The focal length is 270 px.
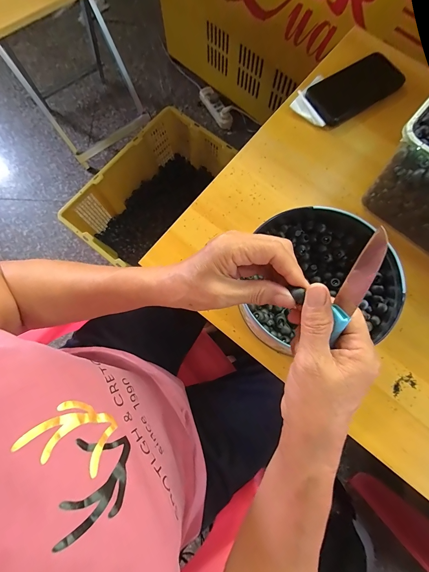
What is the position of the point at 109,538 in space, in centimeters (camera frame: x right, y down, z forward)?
(-6.6, 15.8, 16.7)

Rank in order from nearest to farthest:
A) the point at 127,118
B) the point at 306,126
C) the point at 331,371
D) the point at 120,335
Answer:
1. the point at 331,371
2. the point at 306,126
3. the point at 120,335
4. the point at 127,118

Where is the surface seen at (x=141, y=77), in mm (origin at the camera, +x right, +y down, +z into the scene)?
(-317, -910, 1165)

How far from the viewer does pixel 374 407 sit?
354mm

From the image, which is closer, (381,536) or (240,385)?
(240,385)

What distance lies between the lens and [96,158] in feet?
3.310

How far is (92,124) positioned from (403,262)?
1176 millimetres

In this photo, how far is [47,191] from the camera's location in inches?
39.20

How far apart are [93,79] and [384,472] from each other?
5.538 feet

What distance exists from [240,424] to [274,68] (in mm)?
985

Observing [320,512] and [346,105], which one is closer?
[320,512]

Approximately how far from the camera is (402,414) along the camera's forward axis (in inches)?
13.80

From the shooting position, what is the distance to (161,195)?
0.919 meters

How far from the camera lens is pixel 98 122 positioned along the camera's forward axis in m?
1.052

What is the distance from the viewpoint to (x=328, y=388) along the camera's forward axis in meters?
0.195

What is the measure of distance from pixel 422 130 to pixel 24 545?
1.840 ft

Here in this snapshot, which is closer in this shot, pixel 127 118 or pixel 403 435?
pixel 403 435

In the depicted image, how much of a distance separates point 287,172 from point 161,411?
0.391 meters

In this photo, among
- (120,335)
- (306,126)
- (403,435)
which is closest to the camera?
(403,435)

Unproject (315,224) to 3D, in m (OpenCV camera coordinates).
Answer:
(0.140, -0.085, 0.371)

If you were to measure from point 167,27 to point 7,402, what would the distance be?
1.453 metres

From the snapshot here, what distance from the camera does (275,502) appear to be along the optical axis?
224 mm

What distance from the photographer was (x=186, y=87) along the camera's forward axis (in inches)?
42.99
